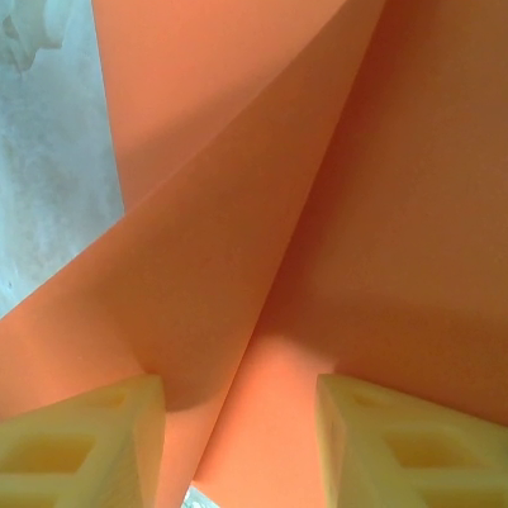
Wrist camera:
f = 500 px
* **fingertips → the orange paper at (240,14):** 7.1 cm
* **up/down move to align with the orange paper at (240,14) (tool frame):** up 6.5 cm
